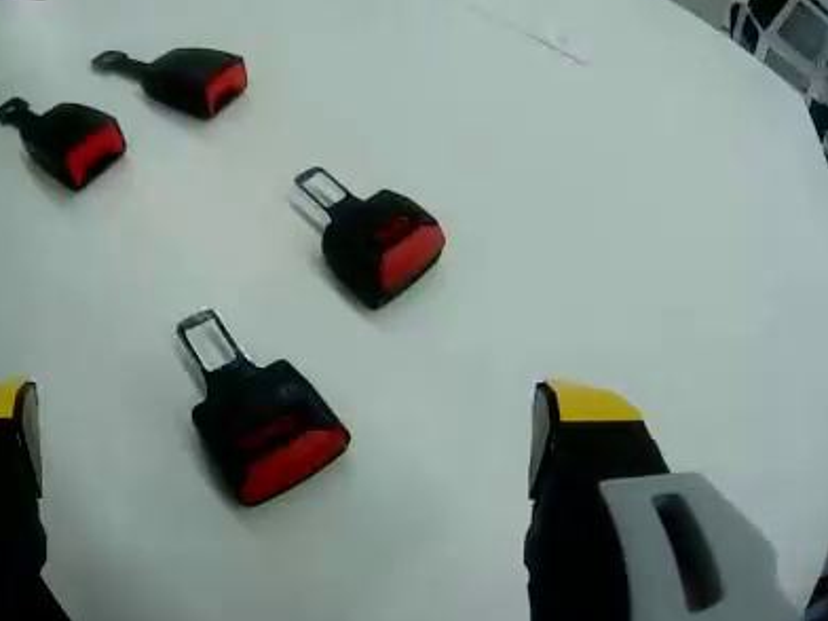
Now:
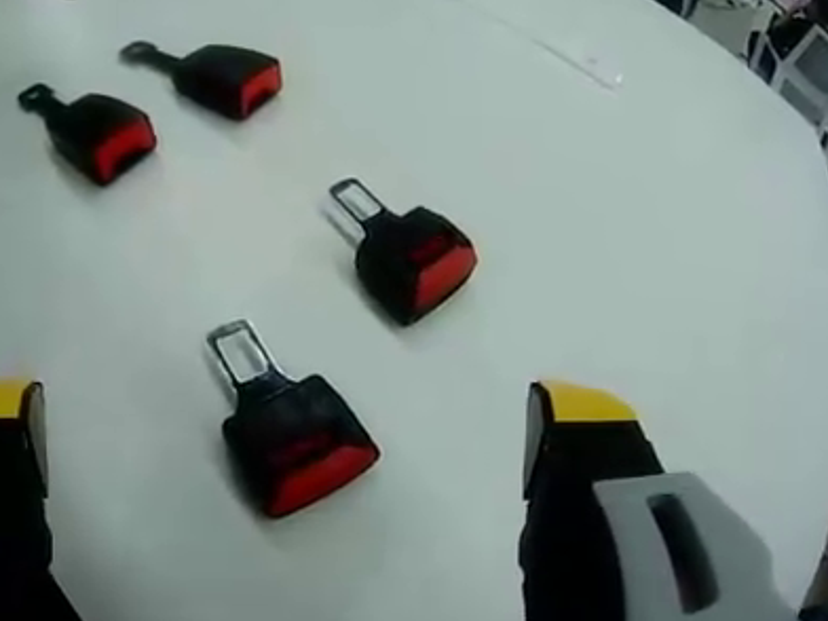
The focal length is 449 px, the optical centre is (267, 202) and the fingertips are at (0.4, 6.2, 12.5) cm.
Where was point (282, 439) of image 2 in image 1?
[251, 425]
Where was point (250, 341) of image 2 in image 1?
[217, 330]
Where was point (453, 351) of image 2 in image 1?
[424, 332]
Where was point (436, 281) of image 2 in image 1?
[401, 262]
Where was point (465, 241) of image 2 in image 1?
[431, 221]
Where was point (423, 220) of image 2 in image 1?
[387, 202]
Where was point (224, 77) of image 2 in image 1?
[191, 77]
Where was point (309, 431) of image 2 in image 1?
[276, 417]
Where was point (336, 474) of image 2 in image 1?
[308, 459]
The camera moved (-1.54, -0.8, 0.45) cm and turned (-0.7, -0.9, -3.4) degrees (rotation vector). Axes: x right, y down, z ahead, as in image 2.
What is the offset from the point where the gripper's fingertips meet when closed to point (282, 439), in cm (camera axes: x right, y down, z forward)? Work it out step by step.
Same point in image 1: (251, 425)
Lens distortion: too large to triangulate
Depth by eye ≈ 15.6 cm
Right of the camera ≈ 0.6 cm
Down from the camera ≈ 9.2 cm
From the fingertips = (right, down, depth) - fingertips = (0.6, 9.2, 15.6) - (0.4, 6.2, 12.5) = (0.2, 3.0, 3.1) cm
Is that point where the fingertips would close? no
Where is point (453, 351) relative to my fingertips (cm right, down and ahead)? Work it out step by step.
Same point in image 1: (424, 332)
Lens distortion: too large to triangulate
Depth by eye ≈ 20.8 cm
Right of the camera ≈ 9.6 cm
Down from the camera ≈ 7.7 cm
From the fingertips = (right, down, depth) - fingertips = (9.6, 7.7, 20.8) - (0.4, 6.2, 12.5) = (9.2, 1.5, 8.3) cm
Is that point where the fingertips would close? no
